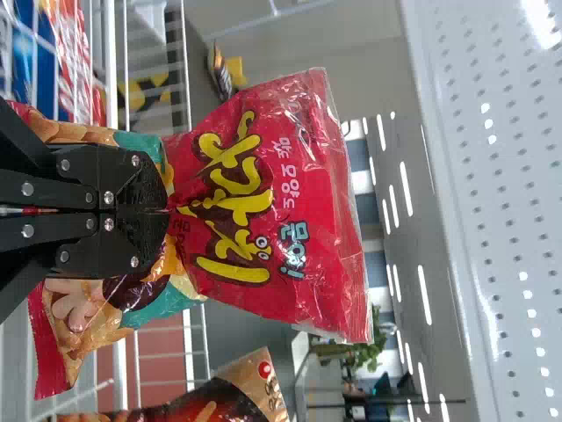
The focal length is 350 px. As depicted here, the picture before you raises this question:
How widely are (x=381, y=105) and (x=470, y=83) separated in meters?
1.809

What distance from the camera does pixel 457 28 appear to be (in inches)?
12.98

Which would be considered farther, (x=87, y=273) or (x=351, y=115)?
(x=351, y=115)

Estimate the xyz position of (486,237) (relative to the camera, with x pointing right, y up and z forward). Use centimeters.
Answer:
(17.6, -2.5, 30.1)

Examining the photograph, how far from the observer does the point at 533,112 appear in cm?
30.8

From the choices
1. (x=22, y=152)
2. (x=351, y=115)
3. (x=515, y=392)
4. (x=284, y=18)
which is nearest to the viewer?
(x=22, y=152)

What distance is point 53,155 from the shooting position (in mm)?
111

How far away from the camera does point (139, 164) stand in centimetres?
14.8

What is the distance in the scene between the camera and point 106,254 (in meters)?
0.134

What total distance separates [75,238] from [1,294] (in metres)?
0.028

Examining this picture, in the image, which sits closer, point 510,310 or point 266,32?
point 510,310

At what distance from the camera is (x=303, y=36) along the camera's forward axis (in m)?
1.548

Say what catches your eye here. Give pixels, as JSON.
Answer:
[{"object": "red bag", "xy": [272, 202]}]

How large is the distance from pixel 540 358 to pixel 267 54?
1.591 meters

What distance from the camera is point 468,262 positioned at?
0.301 meters

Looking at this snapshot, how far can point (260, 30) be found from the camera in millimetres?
1533

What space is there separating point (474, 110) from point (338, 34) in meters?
1.400

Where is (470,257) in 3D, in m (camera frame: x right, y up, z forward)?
(0.162, -0.042, 0.301)
